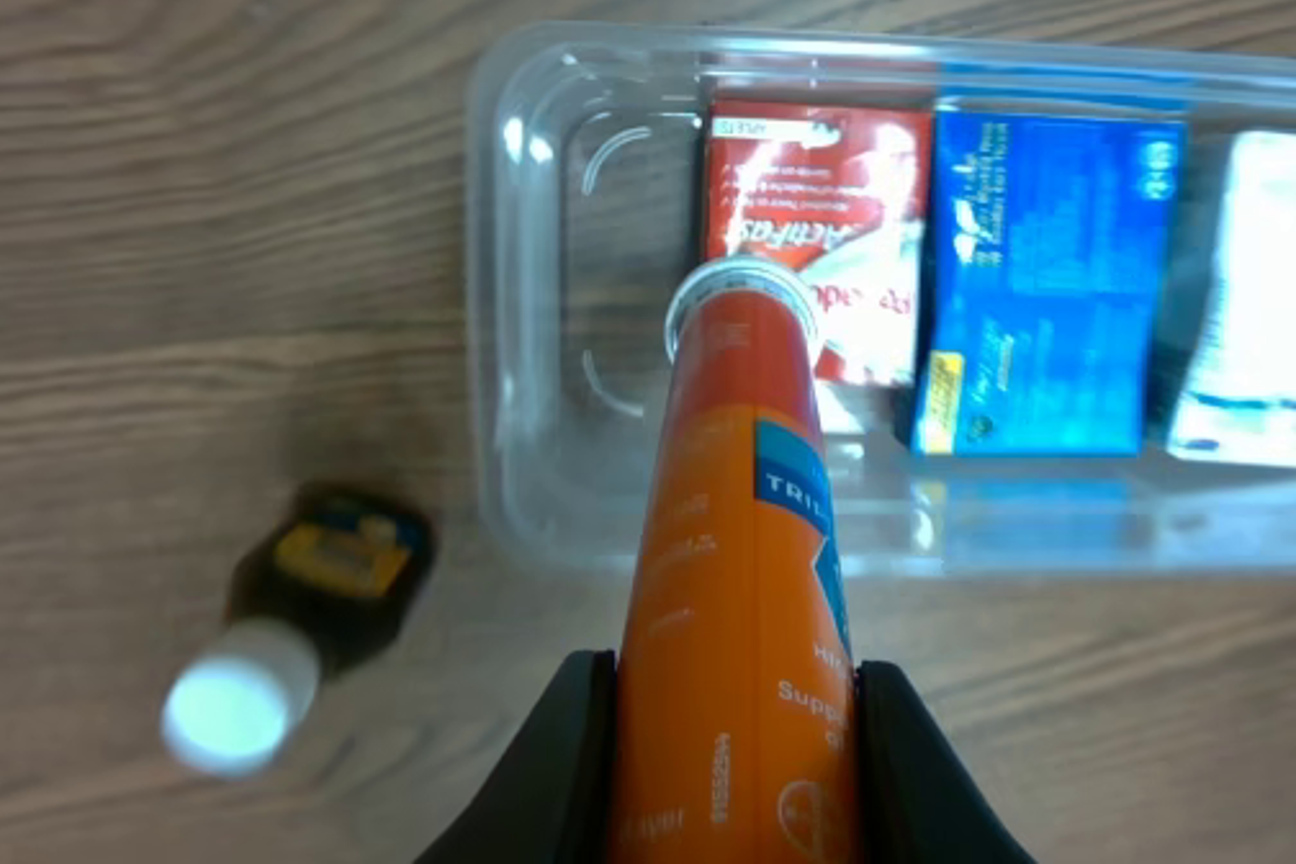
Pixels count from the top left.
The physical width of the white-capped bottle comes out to 42 millimeters.
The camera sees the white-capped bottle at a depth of 217 millimeters.
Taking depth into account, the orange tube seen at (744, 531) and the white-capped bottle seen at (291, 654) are 174 millimeters apart.
